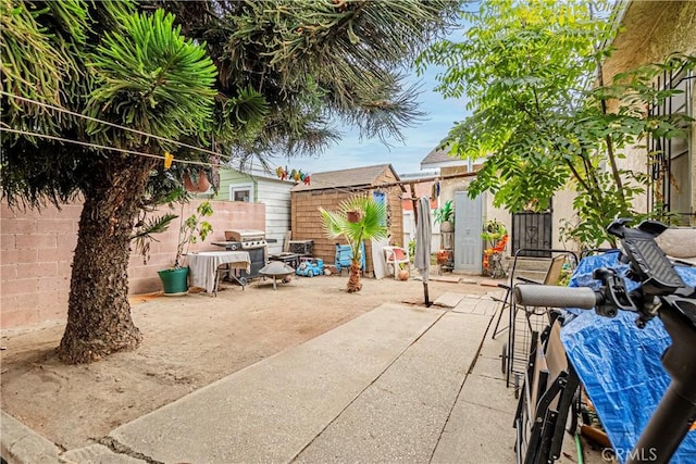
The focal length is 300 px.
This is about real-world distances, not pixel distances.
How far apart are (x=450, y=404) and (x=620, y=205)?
77.1 inches

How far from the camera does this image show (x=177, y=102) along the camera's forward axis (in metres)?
1.80

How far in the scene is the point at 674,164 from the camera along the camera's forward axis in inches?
94.7

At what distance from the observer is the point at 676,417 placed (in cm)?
52

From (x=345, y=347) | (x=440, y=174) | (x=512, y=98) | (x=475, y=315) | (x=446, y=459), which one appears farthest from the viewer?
(x=440, y=174)

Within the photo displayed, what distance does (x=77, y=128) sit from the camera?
2.10 m

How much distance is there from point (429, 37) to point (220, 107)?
1.92 metres

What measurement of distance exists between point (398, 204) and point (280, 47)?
27.5 ft

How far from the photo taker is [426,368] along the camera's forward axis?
2.83 metres

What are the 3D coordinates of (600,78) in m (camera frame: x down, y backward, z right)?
(-1.32, -2.54, 2.17)

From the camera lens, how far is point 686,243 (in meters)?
0.84

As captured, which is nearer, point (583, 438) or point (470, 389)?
point (583, 438)

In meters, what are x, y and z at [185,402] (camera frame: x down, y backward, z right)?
(1.30, -2.26, -1.24)

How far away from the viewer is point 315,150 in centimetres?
468

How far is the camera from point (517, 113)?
232 centimetres

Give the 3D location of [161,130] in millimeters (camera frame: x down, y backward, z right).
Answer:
(-658, -1928, -1214)

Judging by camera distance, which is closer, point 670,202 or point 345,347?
point 670,202

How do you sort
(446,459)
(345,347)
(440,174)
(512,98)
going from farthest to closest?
1. (440,174)
2. (345,347)
3. (512,98)
4. (446,459)

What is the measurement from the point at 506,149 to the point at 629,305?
1.91 m

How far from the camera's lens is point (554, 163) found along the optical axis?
7.02 feet

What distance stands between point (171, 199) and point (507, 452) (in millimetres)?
4228

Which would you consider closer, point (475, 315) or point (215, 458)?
point (215, 458)

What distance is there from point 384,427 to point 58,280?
5.54 meters
